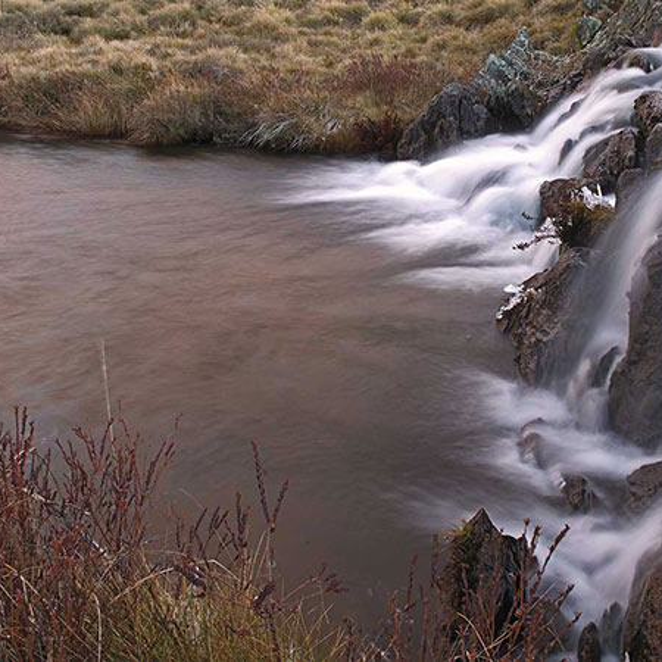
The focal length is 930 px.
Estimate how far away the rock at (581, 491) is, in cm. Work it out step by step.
Edge pixels: (561, 494), (596, 494)
Physical size ≈ 19.5 cm
Size in the image = 596 − 561 = 35 px
Distance = focal length × physical size ÷ size in the image = 930 × 19.5 ÷ 35 = 518.1 cm
